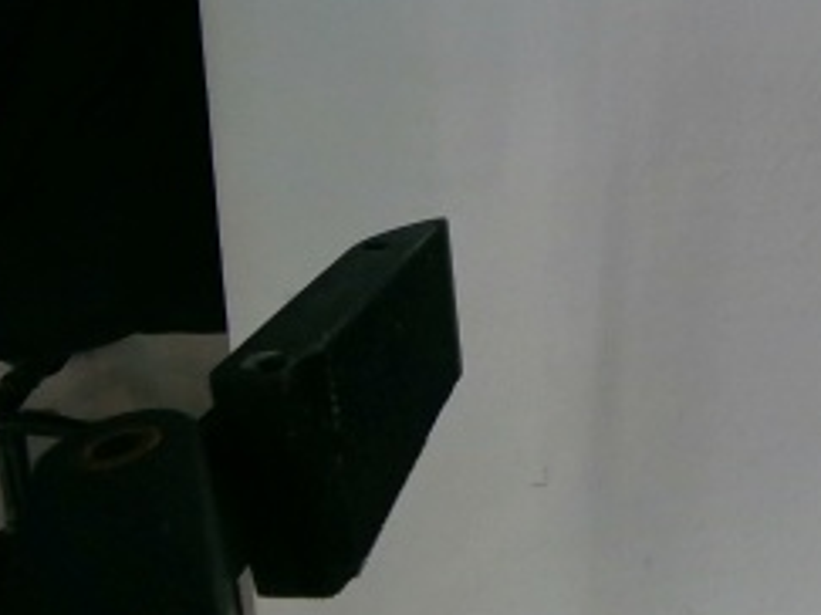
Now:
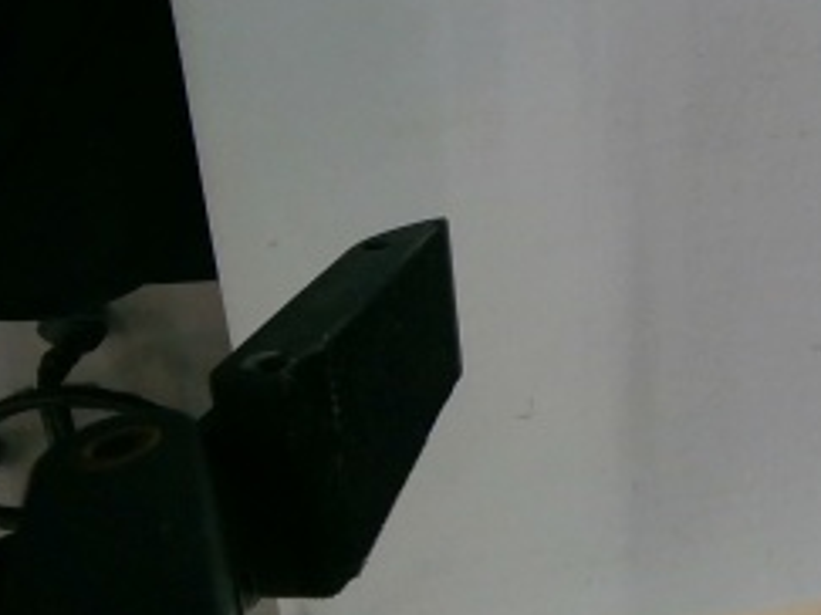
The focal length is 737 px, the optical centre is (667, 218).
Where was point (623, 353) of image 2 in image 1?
[644, 422]
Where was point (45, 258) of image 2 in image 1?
[31, 291]
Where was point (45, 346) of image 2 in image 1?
[5, 368]
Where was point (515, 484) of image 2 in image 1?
[523, 557]
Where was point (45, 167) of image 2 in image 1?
[42, 197]
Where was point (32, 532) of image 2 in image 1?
on the gripper
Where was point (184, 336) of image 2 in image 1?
[153, 362]
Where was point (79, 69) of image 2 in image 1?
[88, 98]
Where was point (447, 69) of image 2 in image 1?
[483, 123]
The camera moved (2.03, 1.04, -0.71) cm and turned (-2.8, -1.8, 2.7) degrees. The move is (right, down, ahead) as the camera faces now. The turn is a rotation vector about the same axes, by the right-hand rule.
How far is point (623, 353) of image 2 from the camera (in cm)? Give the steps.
Match in image 1: (644, 422)
Lens distortion: small
With the camera's turn undone = (644, 422) rotated by (2.8, 1.8, -2.7) degrees = (676, 384)
Parallax in x = 676 - 623 = 53 px
Pixels from centre = 676 - 667 = 9 px
Depth = (focal length · move right - pixels from centre · move ahead) / parallax = (737 · 2.03 - 9 · (-0.71)) / 53 = (1496.11 - (-6.39)) / 53 = 1502.5 / 53 = 28.3 cm
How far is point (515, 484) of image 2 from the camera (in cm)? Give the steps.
Match in image 1: (523, 557)
Lens distortion: small
With the camera's turn undone = (523, 557) rotated by (2.8, 1.8, -2.7) degrees = (564, 518)
Parallax in x = 564 - 515 = 49 px
Pixels from centre = 564 - 667 = -103 px
Depth = (focal length · move right - pixels from centre · move ahead) / parallax = (737 · 2.03 - (-103) · (-0.71)) / 49 = (1496.11 - 73.13) / 49 = 1422.98 / 49 = 29.0 cm
